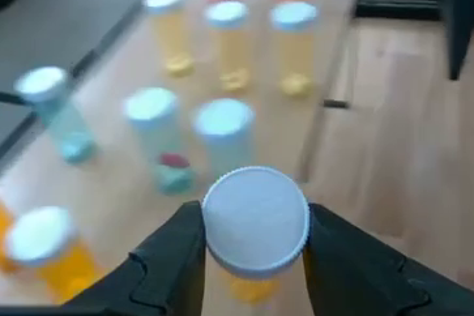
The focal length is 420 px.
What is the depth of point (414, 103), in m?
0.48
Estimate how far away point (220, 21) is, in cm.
27.5
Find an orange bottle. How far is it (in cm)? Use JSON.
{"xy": [253, 233], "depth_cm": 9.7}
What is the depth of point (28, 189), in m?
0.28
